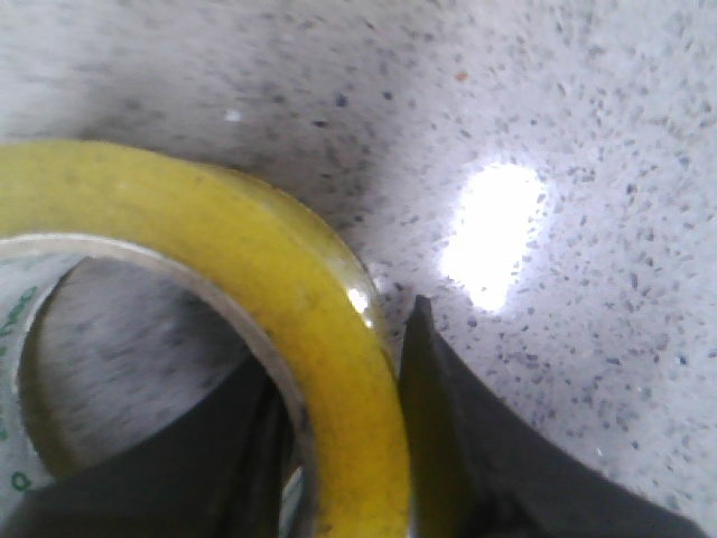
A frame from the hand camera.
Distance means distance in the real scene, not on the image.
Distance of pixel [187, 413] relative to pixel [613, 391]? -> 106 millimetres
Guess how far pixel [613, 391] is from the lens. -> 140 millimetres
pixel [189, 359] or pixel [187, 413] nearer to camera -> pixel [187, 413]
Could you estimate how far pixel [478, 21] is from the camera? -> 134 millimetres
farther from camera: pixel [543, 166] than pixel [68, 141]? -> yes
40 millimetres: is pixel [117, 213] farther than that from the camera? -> yes
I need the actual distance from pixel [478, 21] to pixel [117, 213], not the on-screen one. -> 95 millimetres
